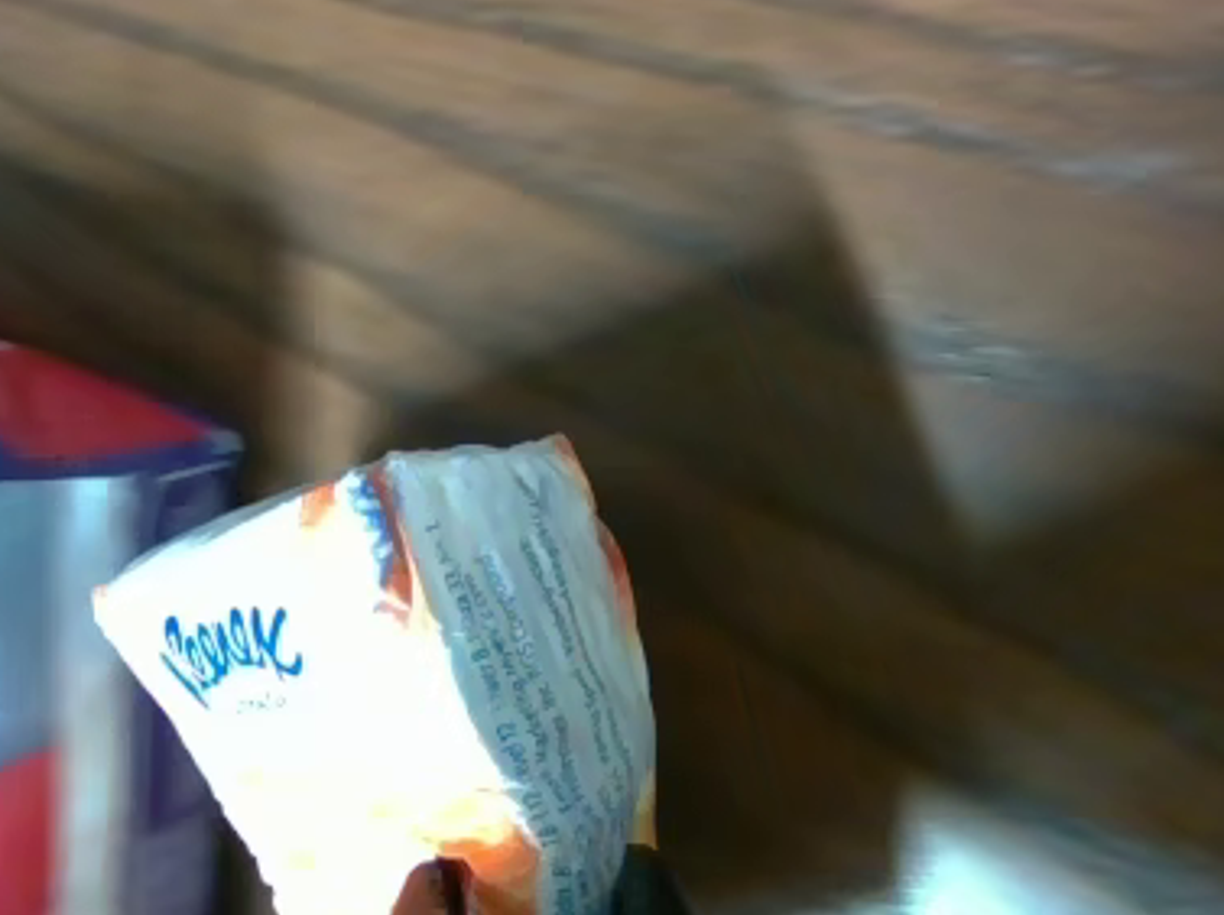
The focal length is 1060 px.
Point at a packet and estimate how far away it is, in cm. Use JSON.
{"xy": [374, 637], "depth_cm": 8.1}
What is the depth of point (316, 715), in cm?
8.6
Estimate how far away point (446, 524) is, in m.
0.083
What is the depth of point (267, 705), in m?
0.089
